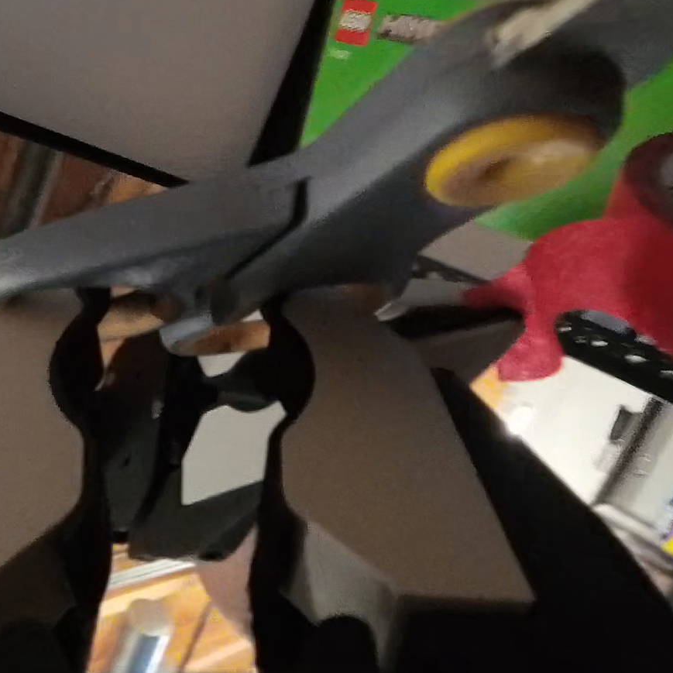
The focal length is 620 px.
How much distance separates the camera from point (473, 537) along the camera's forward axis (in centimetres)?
7.6

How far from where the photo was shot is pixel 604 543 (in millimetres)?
79

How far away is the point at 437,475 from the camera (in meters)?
0.083

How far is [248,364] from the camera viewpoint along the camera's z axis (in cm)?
18.3

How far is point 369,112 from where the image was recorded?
83 mm

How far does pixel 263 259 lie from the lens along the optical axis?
9.8 centimetres

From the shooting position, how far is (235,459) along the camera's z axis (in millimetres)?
172

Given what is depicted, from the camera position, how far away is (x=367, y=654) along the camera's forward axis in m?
0.063
